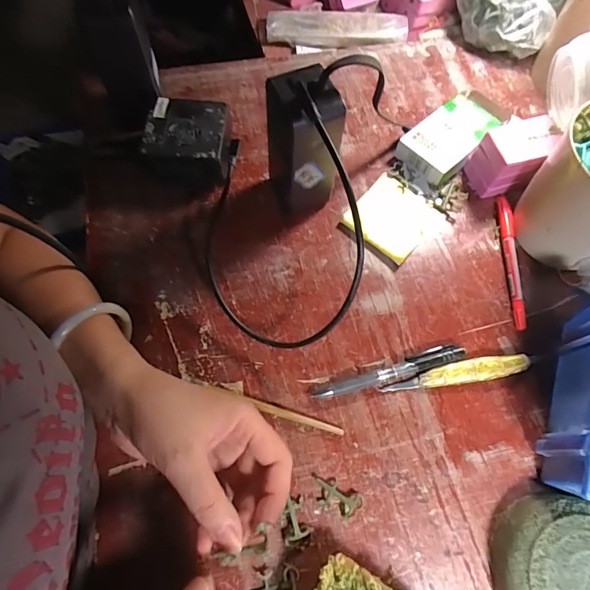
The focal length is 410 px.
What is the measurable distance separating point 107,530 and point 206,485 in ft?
0.44

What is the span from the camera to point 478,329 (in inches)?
15.17

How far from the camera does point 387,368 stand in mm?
361

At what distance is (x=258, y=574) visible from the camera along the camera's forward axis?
309 mm

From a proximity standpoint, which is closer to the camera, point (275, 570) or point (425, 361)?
point (275, 570)

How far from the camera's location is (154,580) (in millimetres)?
298

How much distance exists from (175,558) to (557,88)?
527 millimetres

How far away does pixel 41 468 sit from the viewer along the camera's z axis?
0.744 feet

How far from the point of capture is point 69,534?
24.9cm

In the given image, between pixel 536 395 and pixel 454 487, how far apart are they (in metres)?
0.11

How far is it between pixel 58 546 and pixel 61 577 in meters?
0.02

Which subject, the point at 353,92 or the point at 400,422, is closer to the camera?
the point at 400,422

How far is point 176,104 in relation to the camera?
16.39 inches

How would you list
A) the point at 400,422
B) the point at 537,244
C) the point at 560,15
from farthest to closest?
the point at 560,15, the point at 537,244, the point at 400,422

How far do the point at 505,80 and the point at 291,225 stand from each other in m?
0.34

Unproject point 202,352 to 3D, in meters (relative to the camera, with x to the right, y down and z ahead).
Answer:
(-0.082, 0.051, 0.371)

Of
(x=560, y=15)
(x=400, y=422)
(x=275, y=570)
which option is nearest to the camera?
(x=275, y=570)

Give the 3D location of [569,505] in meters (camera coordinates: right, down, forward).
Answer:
(0.201, 0.154, 0.305)

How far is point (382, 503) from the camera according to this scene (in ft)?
1.08

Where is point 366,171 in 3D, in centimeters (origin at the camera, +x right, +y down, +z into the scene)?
(7.9, -13.5, 44.8)

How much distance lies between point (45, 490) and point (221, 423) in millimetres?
97

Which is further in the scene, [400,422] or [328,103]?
[400,422]

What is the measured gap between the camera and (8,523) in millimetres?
211
